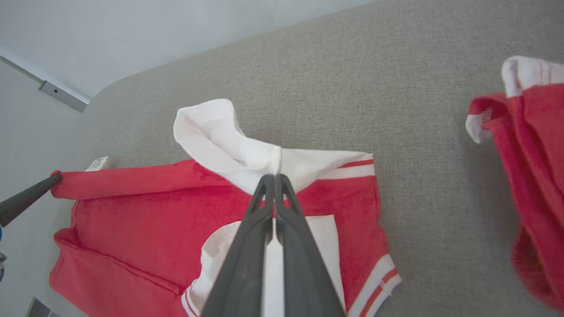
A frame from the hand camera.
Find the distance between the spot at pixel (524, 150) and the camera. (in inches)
approx. 3.8 in
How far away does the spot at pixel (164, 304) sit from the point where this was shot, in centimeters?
approx. 19.7 cm
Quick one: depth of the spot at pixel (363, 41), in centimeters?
approx. 24.8 cm
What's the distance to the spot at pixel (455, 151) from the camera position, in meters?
approx. 0.159 m
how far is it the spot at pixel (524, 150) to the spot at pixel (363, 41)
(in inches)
approx. 7.9 in
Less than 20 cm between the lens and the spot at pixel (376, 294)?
yes
